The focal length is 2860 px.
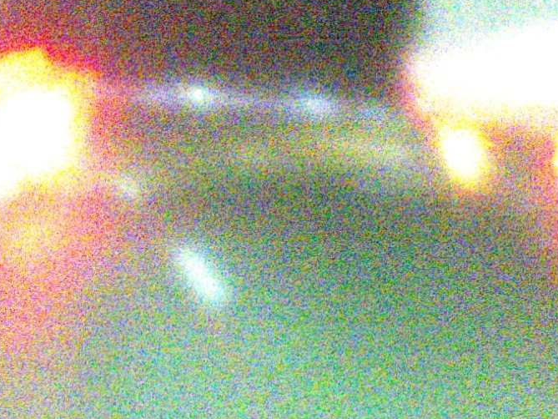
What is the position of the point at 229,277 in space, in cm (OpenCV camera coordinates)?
(-40, 55, 2323)

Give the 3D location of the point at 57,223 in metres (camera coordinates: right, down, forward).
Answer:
(-2.47, 0.15, 31.84)

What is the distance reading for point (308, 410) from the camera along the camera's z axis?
1356 centimetres

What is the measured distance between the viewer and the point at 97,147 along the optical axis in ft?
105

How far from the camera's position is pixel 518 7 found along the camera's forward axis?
106 ft

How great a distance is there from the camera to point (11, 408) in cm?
1335

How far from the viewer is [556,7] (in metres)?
32.2

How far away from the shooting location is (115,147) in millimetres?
31944

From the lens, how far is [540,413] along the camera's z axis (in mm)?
13416

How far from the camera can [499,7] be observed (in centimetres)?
3213

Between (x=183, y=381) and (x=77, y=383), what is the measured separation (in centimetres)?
55

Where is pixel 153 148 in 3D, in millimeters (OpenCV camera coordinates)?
(-1401, -686, 32012)

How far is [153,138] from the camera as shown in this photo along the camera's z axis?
32.0 metres
